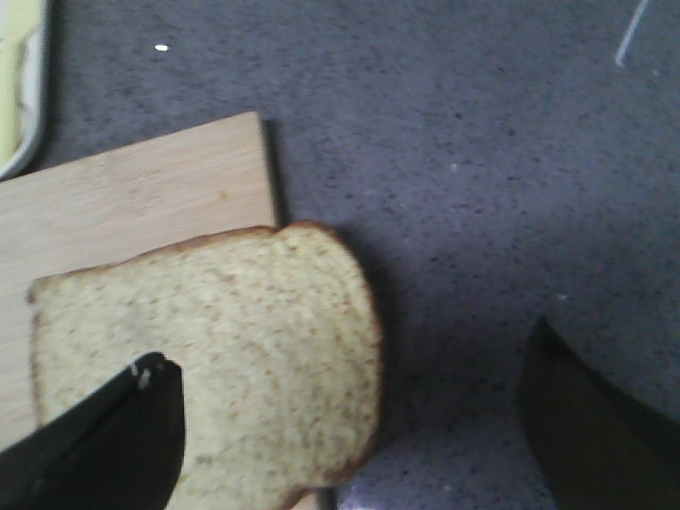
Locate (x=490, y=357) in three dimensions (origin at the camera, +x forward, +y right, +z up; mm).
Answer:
(225, 66, -49)

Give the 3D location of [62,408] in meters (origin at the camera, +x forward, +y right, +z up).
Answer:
(0.213, -0.111, -0.067)

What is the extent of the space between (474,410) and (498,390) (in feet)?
0.044

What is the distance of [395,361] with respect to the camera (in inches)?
9.06

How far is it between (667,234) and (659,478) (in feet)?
0.638

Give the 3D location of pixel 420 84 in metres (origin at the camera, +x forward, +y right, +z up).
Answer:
(0.274, 0.044, 0.083)

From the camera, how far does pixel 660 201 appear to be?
0.236 metres

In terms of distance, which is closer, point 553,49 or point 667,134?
point 667,134

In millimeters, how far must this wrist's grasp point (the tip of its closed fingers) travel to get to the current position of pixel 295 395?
89

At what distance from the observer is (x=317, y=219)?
10.15 inches

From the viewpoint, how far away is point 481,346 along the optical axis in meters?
0.227

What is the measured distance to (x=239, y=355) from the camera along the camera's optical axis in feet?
0.683

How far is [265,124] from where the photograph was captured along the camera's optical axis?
0.280 meters

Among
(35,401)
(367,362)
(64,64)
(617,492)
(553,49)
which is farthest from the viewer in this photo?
(64,64)

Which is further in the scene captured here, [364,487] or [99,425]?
[364,487]

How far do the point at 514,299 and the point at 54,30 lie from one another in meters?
0.312

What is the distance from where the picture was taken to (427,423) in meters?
0.220

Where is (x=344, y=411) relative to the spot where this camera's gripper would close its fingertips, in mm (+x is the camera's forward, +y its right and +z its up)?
(78, 0, -31)

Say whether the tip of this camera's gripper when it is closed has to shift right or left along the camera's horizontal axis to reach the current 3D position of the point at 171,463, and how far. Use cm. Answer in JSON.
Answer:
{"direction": "left", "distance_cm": 3.8}

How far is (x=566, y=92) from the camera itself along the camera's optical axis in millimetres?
260

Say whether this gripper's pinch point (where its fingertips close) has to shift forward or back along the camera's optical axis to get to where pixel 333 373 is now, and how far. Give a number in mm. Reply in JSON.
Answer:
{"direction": "forward", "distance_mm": 83}

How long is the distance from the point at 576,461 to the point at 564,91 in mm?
214

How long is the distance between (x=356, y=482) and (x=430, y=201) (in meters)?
0.129

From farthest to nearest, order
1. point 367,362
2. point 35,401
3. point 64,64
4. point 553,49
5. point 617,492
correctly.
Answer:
point 64,64, point 553,49, point 35,401, point 367,362, point 617,492

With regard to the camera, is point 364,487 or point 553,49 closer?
point 364,487

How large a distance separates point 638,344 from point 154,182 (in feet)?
0.752

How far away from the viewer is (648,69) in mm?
258
